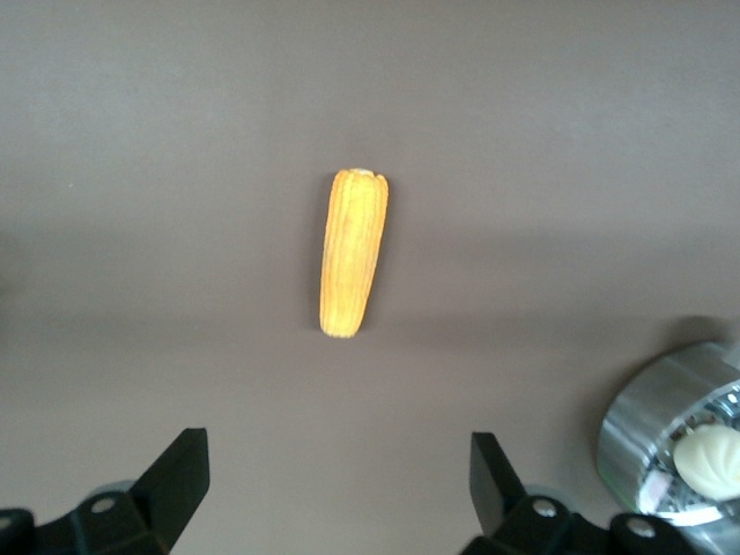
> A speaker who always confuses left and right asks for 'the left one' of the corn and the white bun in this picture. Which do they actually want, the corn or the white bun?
The white bun
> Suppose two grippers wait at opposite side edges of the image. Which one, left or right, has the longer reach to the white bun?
Left
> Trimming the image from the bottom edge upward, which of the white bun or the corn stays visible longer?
The corn
